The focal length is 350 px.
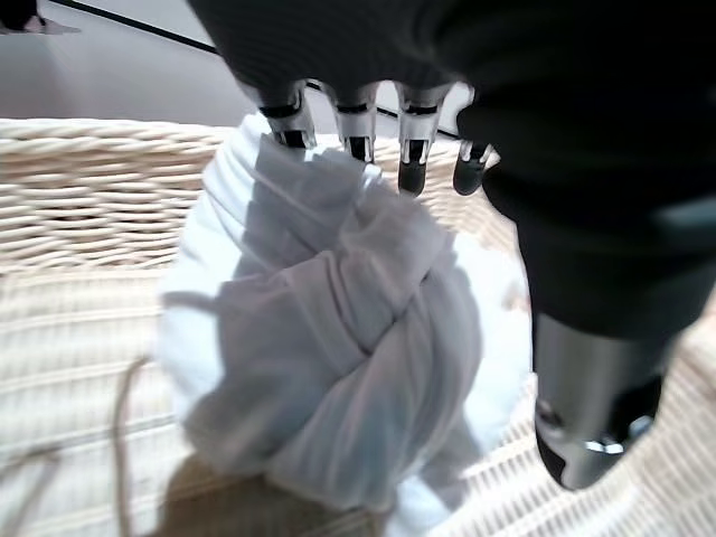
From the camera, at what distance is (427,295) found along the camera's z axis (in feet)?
0.39

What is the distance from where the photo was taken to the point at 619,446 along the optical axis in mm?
79

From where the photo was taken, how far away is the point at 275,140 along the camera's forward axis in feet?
0.42

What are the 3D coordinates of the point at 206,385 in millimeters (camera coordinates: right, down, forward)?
(-54, 33, 119)

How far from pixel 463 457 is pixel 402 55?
140 mm

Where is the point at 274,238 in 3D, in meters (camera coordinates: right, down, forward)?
(-0.034, -0.018, 0.130)

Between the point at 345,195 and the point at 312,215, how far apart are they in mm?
14

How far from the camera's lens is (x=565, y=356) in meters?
0.07

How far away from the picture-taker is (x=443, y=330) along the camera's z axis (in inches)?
4.61

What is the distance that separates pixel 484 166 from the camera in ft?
0.56

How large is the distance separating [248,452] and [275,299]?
5.3 centimetres

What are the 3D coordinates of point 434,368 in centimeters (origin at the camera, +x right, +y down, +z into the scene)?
(2.3, 2.7, 11.6)

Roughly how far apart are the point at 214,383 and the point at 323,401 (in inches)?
1.48

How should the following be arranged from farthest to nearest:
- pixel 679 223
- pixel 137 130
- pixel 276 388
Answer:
pixel 137 130, pixel 276 388, pixel 679 223

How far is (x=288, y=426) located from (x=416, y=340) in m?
0.05

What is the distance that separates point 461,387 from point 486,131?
0.277 feet

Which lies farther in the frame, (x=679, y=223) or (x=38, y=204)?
(x=38, y=204)

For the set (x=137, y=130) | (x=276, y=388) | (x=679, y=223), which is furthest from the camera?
(x=137, y=130)

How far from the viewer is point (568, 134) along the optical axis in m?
0.05

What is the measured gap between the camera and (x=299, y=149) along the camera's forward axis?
0.423ft

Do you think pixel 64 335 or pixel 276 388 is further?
pixel 64 335

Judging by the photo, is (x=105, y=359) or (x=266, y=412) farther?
(x=105, y=359)

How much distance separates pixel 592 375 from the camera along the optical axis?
0.07 m
